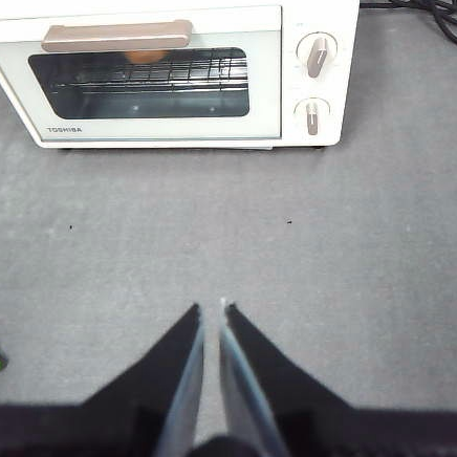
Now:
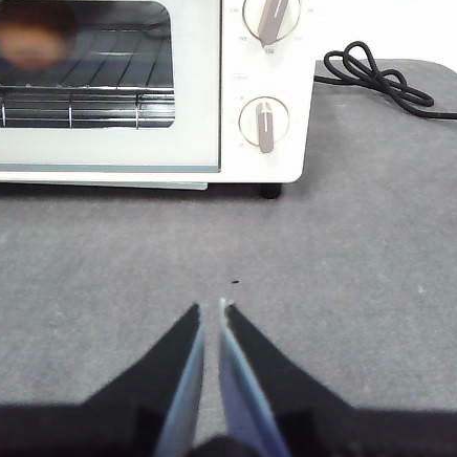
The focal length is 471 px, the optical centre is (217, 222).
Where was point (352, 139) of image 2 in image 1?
[392, 78]
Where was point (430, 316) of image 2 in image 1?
[408, 248]
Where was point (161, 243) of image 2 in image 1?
[242, 191]
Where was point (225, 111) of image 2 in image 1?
[285, 106]
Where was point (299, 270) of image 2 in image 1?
[331, 213]
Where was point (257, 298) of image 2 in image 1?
[302, 234]
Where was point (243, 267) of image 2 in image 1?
[295, 211]
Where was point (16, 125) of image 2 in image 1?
[143, 116]
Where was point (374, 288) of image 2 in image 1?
[378, 227]
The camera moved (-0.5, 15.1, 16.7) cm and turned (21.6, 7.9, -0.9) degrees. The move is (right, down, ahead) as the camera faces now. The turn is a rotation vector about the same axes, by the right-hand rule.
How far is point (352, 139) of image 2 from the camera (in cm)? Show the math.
In image 1: (392, 78)
Lens distortion: small
With the camera's turn undone = (392, 78) rotated by (-21.6, -7.9, 0.9) degrees = (316, 264)
Parallax in y = 264 - 139 = 125 px
Pixels from centre = 264 - 222 = 42 px
Depth = (focal length × move down - pixels from centre × move ahead) / parallax = (471 × 15.1 - 42 × 16.7) / 125 = (7112.1 - 701.4) / 125 = 6410.7 / 125 = 51.3 cm
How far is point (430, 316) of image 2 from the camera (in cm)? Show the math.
In image 1: (408, 248)
Lens distortion: small
With the camera's turn undone = (408, 248) rotated by (-21.6, -7.9, 0.9) degrees = (348, 436)
Parallax in y = 436 - 316 = 120 px
Pixels from centre = 436 - 222 = 214 px
Depth = (focal length × move down - pixels from centre × move ahead) / parallax = (471 × 15.1 - 214 × 16.7) / 120 = (7112.1 - 3573.8) / 120 = 3538.3 / 120 = 29.5 cm
